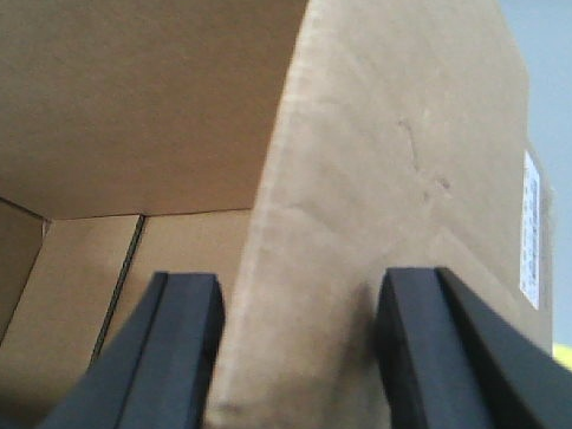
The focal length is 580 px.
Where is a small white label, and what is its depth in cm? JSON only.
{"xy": [531, 205], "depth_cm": 23.3}
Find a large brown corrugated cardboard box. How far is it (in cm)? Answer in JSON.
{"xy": [275, 72], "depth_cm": 25.5}
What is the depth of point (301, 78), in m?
0.111
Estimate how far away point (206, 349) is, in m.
0.088
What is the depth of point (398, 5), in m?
0.137
